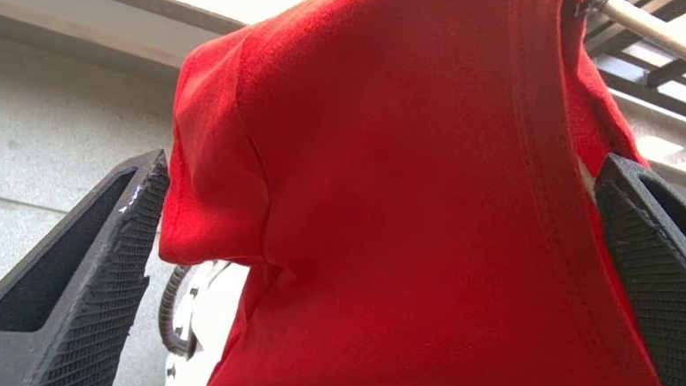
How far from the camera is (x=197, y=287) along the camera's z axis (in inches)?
23.52

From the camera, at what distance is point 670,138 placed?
3.260 feet

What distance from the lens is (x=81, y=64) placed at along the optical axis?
0.835 m

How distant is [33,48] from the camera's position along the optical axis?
0.815 meters

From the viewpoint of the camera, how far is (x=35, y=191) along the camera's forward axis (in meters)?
0.792

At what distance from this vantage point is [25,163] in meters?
0.793

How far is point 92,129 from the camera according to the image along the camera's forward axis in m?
0.828

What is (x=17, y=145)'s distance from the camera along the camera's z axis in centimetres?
79.4
